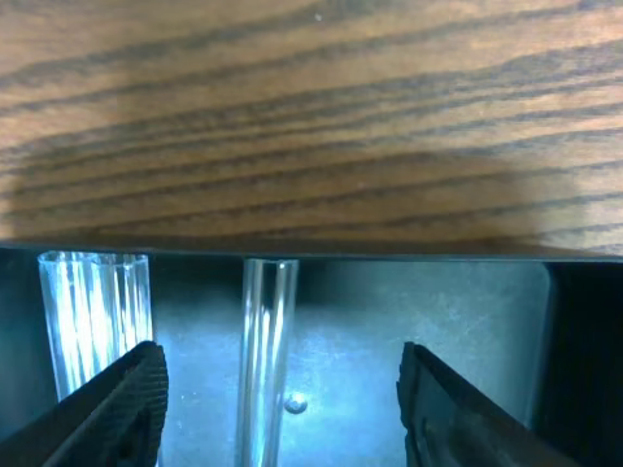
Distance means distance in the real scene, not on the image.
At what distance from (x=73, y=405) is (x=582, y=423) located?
13.9cm

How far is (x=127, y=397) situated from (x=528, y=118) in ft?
0.439

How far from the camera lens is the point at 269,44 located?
129mm

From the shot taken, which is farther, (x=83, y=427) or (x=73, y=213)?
(x=73, y=213)

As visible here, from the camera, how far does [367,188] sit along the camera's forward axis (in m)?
0.136

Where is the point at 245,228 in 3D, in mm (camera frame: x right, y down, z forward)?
(-21, -1, 136)

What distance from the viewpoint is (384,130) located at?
0.440ft

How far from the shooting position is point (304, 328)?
0.473ft

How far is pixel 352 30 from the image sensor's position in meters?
0.129

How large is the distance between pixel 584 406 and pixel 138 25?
17.7 centimetres

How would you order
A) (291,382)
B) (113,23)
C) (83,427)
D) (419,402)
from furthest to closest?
(291,382), (113,23), (419,402), (83,427)

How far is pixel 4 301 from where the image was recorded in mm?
117

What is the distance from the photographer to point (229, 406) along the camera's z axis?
0.489 feet

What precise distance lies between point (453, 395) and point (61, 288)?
0.118 metres

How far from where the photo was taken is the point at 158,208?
0.442 ft

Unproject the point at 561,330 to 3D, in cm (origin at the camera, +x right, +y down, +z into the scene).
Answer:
(7.9, 3.1, 13.9)
